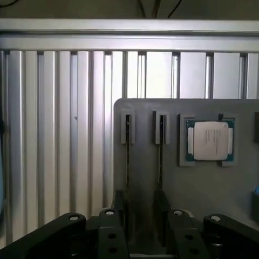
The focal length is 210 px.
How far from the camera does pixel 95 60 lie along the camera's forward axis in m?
0.254

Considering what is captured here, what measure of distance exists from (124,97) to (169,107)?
54 millimetres

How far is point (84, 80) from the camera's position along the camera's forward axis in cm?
25.5

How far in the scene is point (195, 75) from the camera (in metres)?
0.254

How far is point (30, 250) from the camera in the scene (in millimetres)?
72

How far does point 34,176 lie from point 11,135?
57 millimetres

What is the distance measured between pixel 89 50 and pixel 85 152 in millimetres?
123

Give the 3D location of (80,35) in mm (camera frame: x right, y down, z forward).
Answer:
(-59, -113, 252)

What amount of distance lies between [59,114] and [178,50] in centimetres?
16.2

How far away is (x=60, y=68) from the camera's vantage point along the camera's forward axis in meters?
0.254

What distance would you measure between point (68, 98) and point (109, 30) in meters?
0.094

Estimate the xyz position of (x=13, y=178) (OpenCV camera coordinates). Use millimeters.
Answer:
(-144, 60, 255)

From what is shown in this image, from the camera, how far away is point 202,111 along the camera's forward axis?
0.806 ft

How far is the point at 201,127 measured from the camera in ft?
0.764

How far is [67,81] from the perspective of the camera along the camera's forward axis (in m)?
0.255

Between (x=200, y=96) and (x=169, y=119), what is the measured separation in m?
0.059

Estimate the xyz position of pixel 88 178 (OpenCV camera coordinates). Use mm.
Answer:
(-50, 60, 257)

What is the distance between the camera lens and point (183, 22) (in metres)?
0.252
